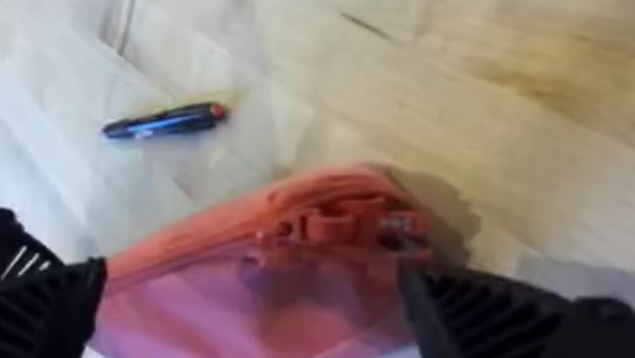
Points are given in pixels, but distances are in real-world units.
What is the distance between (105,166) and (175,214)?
0.328 ft

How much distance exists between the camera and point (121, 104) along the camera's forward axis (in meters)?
0.46

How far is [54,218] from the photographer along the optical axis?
1.770 ft

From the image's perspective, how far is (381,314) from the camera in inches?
9.98

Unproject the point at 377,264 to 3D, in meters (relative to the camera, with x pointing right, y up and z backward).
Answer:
(0.022, -0.031, -0.240)

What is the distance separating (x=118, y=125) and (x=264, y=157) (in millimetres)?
144

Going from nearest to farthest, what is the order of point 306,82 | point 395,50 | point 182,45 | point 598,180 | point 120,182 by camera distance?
point 598,180, point 395,50, point 306,82, point 182,45, point 120,182

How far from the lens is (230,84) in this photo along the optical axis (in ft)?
1.22

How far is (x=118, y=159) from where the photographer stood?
460mm

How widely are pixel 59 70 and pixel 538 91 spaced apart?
422 mm

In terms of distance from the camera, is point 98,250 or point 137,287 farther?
point 98,250

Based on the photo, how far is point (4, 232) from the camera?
32.5 cm

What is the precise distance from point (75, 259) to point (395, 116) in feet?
1.07

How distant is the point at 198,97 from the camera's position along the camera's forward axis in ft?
1.29

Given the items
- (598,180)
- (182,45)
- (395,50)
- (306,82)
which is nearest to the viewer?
(598,180)

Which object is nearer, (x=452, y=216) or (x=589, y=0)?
(x=589, y=0)

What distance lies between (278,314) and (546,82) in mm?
131

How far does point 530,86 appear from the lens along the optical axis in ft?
0.81

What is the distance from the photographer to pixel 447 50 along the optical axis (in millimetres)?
273

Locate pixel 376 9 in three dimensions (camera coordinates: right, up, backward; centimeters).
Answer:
(2.5, 7.5, -30.0)

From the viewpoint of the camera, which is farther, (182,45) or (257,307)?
(182,45)

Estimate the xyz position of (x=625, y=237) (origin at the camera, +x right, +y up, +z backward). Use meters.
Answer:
(0.099, -0.019, -0.223)

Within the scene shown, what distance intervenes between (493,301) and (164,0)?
33.7 centimetres
